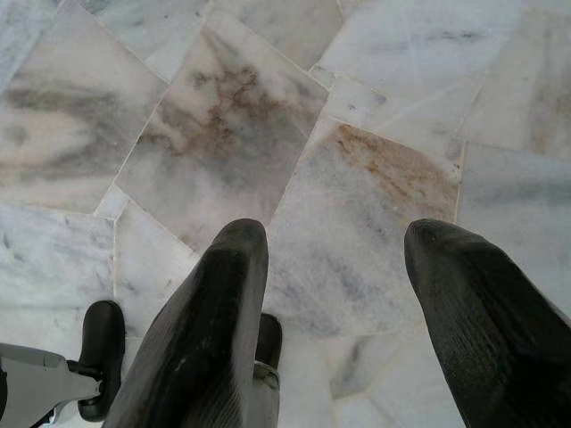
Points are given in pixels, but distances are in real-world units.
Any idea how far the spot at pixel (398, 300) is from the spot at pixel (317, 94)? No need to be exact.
about 44 centimetres
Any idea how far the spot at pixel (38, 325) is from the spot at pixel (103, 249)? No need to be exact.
about 18 centimetres
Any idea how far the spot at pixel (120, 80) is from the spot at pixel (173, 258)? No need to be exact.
about 40 centimetres
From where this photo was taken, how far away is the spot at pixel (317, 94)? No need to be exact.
about 74 centimetres
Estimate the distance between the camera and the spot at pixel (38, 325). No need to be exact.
about 67 centimetres
